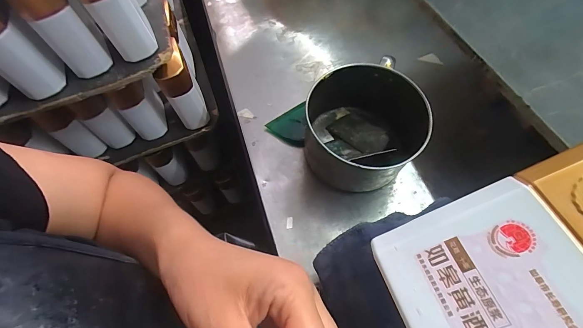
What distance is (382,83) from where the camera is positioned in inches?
14.37

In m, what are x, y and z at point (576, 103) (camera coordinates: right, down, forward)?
(0.249, -0.053, 0.260)

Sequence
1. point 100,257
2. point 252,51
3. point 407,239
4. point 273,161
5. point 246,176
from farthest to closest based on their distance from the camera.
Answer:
point 246,176, point 252,51, point 273,161, point 100,257, point 407,239

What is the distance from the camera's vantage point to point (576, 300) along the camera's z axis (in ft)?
0.443

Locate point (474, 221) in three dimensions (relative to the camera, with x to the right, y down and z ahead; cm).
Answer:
(10.1, 3.2, 16.4)

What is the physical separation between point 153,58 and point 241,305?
1.288 feet

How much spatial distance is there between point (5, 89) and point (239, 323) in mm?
485

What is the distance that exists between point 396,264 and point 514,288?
5.6 centimetres

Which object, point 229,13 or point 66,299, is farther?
point 229,13

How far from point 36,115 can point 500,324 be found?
0.641 meters

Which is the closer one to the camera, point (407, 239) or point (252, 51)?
point (407, 239)

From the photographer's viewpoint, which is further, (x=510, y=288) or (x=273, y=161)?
(x=273, y=161)

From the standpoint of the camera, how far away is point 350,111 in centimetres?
40.9

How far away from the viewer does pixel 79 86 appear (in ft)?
1.418

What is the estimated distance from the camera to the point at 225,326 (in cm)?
14.5

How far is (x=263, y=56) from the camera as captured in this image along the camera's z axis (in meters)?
0.493

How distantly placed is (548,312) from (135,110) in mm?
570

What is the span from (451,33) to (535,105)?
0.114 meters

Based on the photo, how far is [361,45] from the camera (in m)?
0.493

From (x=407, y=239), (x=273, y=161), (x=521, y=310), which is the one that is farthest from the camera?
(x=273, y=161)

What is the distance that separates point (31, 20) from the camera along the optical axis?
349 millimetres

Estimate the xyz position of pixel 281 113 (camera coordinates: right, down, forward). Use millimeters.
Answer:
(-14, -72, 422)

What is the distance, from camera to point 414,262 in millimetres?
170
